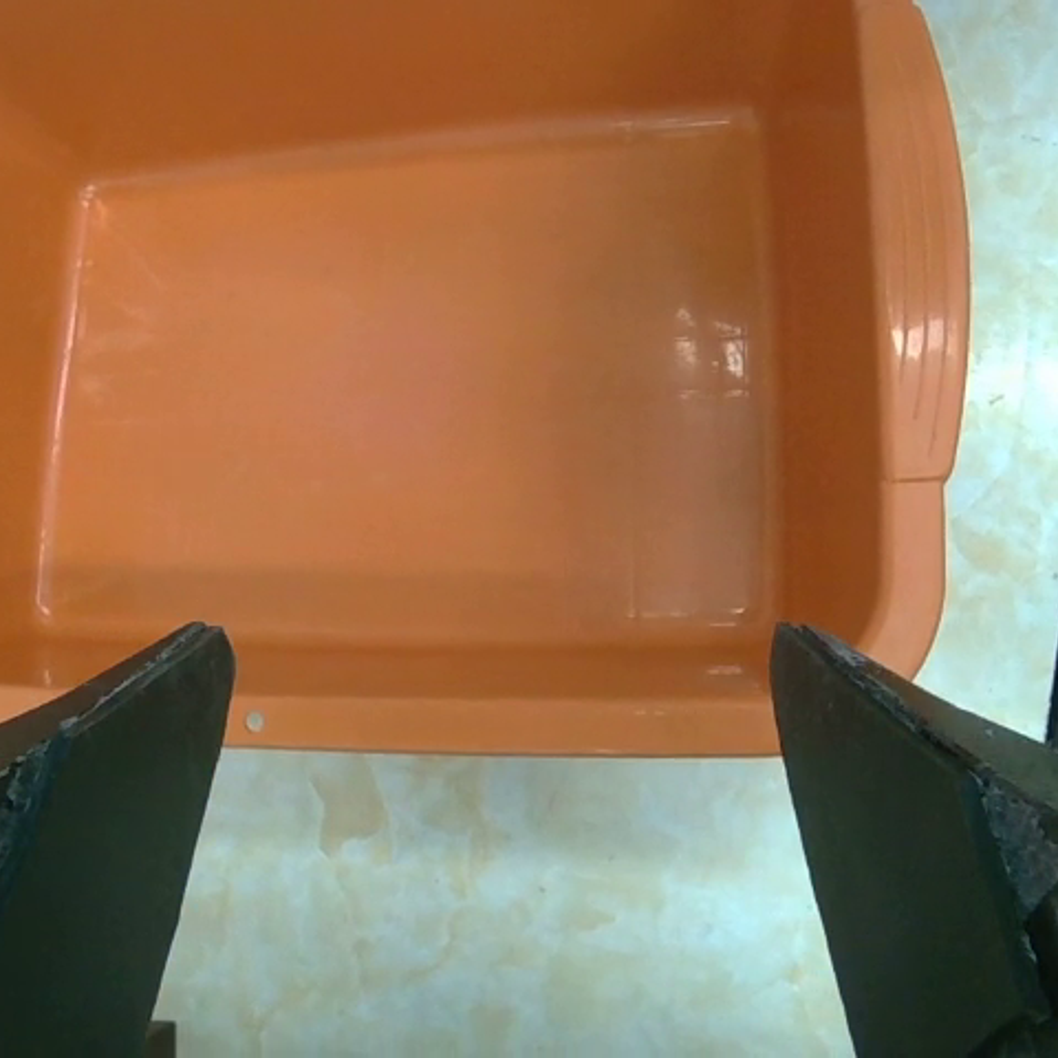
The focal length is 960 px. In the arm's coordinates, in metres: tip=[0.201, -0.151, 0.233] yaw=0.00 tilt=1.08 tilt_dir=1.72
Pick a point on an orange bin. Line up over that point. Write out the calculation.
Orange bin: pixel (380, 331)
Spot straight below the gripper: (624, 683)
Offset right in the picture ≈ -0.108 m
Offset up in the picture ≈ 0.150 m
Picture right, in the arm's axes = (cos(yaw), sin(yaw)) = (cos(0.00), sin(0.00)) = (1.000, 0.000)
Picture up, in the arm's axes = (-sin(yaw), cos(yaw)) = (0.000, 1.000)
Move = offset right × picture right + offset up × picture up = -0.108 × (1.000, 0.000) + 0.150 × (0.000, 1.000) = (-0.108, 0.150) m
Target = tip + move = (0.201, -0.151) + (-0.108, 0.150) = (0.093, -0.001) m
Distance to move = √((-0.108)² + 0.150²) = 0.185 m
Lined up to begin with (within 0.02 m)? 0.185 ≥ 0.02, so no
